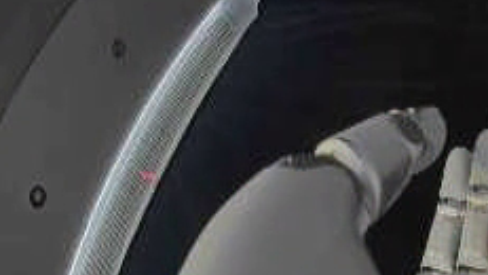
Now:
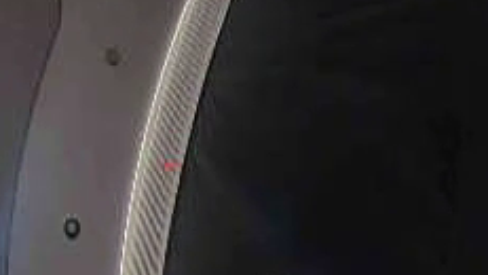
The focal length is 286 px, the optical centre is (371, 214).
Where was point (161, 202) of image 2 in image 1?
[130, 210]
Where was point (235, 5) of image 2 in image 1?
[242, 47]
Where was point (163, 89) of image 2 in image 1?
[157, 101]
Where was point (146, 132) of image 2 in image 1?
[132, 136]
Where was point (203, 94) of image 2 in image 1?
[194, 120]
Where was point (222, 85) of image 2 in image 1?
[214, 118]
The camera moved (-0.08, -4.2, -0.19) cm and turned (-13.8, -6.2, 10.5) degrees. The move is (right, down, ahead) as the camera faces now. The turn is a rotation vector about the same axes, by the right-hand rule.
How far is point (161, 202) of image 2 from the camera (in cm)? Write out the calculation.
Match in image 1: (130, 210)
Lens distortion: too large to triangulate
Depth by eye ≈ 121.3 cm
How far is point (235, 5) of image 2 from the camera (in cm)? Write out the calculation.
Match in image 1: (242, 47)
Lens distortion: too large to triangulate
Depth by eye ≈ 131.0 cm
